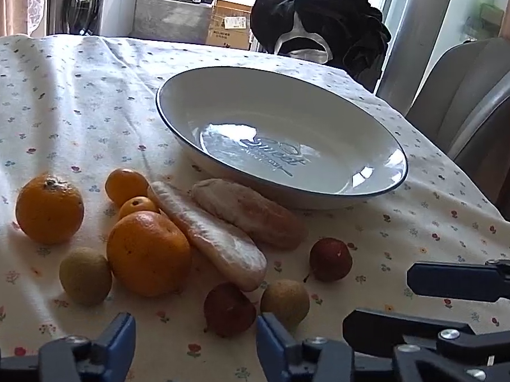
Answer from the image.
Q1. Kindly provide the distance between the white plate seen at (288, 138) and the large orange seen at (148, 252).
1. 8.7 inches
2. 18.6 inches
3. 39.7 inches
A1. 1. 8.7 inches

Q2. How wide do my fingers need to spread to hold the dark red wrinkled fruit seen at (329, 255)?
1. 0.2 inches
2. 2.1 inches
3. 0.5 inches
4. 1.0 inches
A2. 4. 1.0 inches

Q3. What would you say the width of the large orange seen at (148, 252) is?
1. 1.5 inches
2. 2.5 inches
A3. 1. 1.5 inches

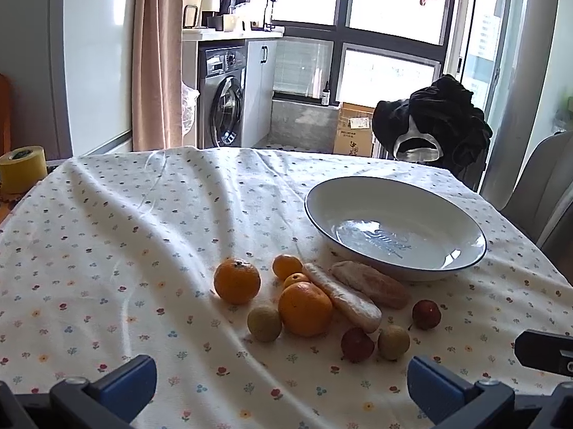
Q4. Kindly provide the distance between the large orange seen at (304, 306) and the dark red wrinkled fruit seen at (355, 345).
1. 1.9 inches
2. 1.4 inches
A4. 1. 1.9 inches

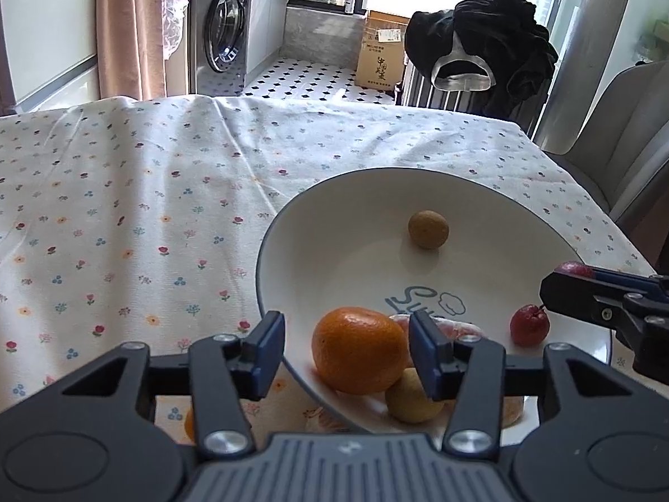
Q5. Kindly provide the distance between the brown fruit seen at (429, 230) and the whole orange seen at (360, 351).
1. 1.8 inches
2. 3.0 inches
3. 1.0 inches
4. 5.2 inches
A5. 4. 5.2 inches

